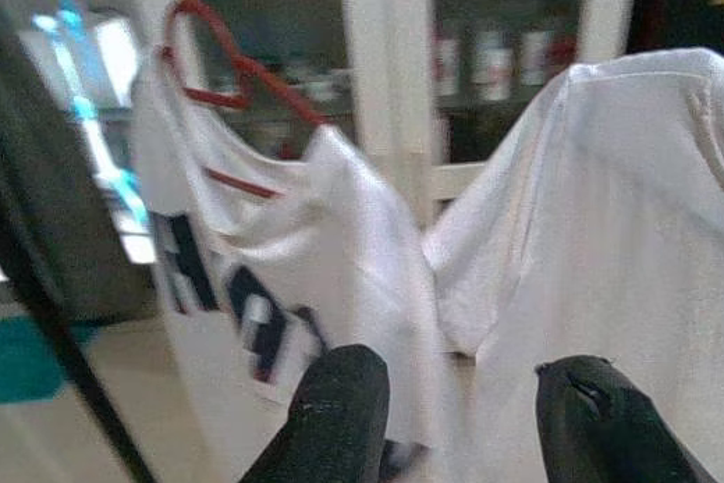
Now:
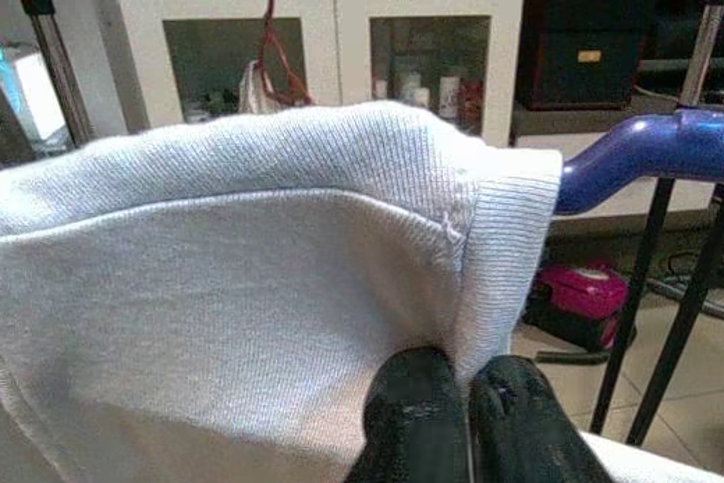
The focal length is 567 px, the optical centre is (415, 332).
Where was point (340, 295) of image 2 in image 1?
out of view
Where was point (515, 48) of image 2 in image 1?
out of view
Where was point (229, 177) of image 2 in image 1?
out of view
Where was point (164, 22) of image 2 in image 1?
out of view
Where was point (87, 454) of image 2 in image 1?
out of view
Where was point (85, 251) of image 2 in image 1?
out of view
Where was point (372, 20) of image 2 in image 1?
out of view
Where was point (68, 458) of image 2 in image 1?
out of view
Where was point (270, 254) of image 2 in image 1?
out of view
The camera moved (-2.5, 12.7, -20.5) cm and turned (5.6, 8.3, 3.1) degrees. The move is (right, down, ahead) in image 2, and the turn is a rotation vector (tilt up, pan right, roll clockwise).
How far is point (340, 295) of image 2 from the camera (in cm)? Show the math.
Same point in image 1: out of view, so can't triangulate
Estimated depth ≈ 10.1 cm
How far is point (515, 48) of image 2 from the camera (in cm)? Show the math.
Same point in image 1: out of view, so can't triangulate
Estimated depth ≈ 95.5 cm
